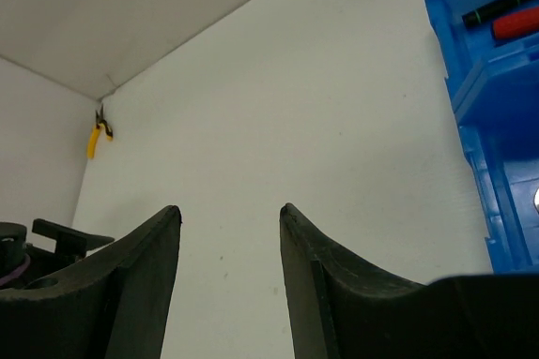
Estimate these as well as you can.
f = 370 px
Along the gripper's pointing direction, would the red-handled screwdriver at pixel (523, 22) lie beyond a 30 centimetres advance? no
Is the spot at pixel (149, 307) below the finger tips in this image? Yes.
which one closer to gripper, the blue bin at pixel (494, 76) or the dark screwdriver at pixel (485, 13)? The closer one is the blue bin.
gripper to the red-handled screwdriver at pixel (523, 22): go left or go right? Right, that's it.
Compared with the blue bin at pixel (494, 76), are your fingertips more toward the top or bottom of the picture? The fingertips are closer to the bottom edge than the blue bin at pixel (494, 76).
